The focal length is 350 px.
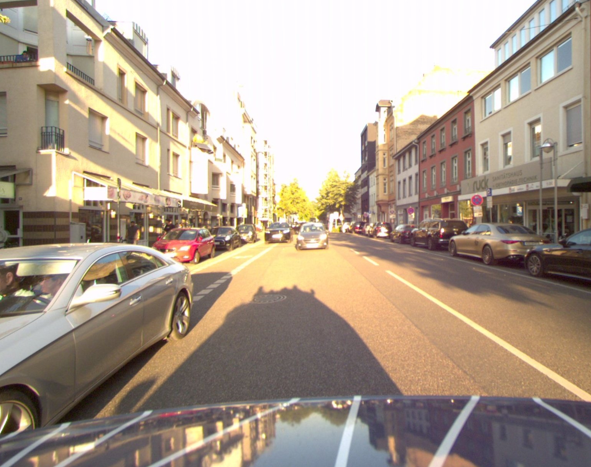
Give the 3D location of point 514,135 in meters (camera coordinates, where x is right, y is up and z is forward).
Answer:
(11.49, 5.11, 16.37)

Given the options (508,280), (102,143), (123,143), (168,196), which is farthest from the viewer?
(168,196)

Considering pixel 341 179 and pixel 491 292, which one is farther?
pixel 341 179

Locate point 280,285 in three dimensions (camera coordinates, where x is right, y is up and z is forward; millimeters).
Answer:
(-299, -1340, 9305)

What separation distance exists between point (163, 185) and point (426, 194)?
70.4 ft

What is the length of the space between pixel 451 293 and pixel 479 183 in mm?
13413

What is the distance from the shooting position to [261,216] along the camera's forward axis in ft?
212

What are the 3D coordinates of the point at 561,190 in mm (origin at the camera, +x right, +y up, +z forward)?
(10846, 1728, 12481)

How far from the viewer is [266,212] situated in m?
67.8

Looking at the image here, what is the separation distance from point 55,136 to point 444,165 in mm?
24288

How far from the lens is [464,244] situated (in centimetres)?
1288

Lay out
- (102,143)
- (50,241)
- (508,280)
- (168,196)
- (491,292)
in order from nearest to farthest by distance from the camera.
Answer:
(491,292)
(508,280)
(50,241)
(102,143)
(168,196)

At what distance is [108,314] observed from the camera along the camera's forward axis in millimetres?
3274

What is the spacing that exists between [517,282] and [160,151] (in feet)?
70.7

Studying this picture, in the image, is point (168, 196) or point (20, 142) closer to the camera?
point (20, 142)

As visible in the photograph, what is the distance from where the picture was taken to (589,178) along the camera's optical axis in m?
11.5

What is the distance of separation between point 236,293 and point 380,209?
42455 mm

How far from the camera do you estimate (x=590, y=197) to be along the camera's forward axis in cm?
1145

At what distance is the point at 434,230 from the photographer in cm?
1753

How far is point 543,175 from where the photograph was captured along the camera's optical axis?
12.5 meters

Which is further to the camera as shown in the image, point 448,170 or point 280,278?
point 448,170

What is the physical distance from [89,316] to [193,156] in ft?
90.2

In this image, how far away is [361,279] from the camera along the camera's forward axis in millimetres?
9328
